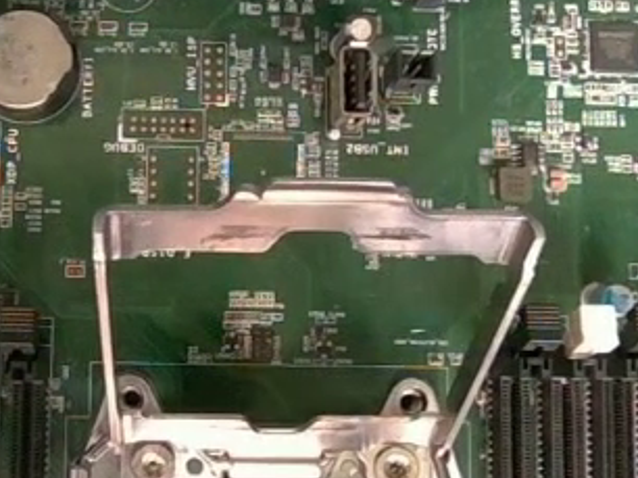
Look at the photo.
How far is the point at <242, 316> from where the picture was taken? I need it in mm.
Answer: 164 mm
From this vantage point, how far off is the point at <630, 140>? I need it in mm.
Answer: 183 mm
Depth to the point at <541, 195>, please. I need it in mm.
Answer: 178 mm
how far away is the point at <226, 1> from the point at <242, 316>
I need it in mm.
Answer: 65 mm
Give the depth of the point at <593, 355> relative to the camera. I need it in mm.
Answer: 159 mm
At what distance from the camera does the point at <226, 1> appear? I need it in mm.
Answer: 173 mm
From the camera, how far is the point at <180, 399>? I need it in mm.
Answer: 160 mm
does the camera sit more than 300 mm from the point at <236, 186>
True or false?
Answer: false
